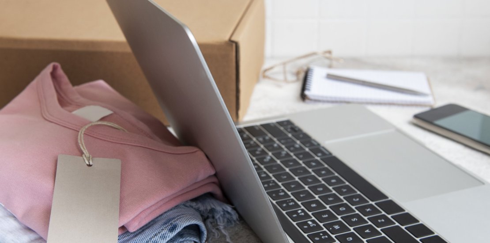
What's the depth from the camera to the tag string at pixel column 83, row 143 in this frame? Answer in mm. around 637 mm
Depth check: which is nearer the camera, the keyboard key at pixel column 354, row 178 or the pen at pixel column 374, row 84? the keyboard key
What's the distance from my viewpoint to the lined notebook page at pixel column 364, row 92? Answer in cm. around 92.8 cm
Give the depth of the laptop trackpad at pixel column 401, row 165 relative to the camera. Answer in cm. around 70.7 cm
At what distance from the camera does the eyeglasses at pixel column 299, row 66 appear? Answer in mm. around 1058 mm
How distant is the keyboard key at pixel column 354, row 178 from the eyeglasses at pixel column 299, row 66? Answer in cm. around 39.7 cm
